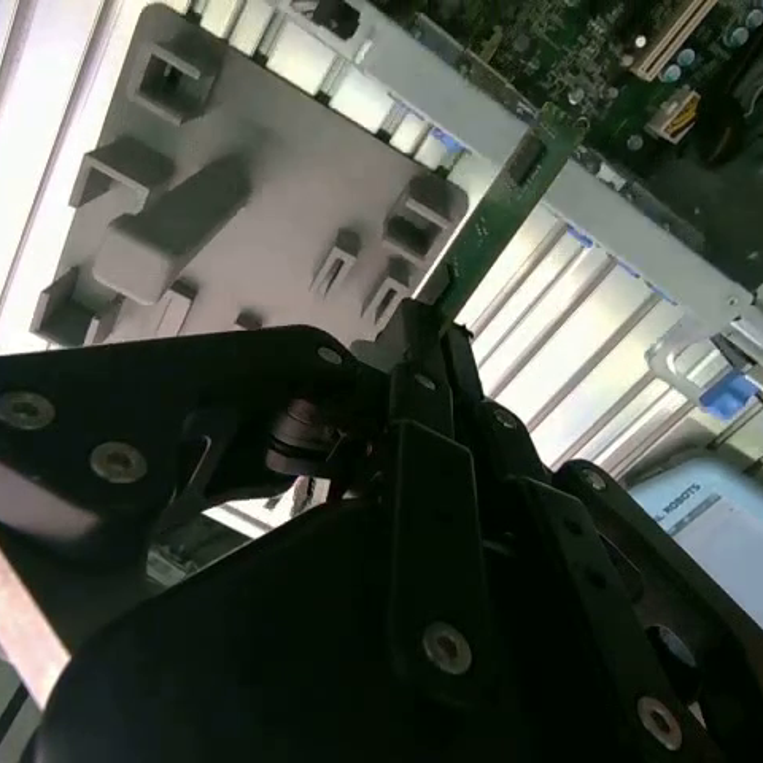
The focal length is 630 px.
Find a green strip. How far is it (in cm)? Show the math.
Position in the image: (493, 223)
Edge pixels: (436, 304), (568, 116)
Span in the image = √((568 − 436)² + (304 − 116)²) = 230 px
True span ≈ 5.7 cm
Depth = focal length × true span ÷ span in the image = 630 × 5.7 ÷ 230 = 15.6 cm
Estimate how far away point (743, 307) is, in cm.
22.3
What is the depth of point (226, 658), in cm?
6.1
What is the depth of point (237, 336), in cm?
10.8
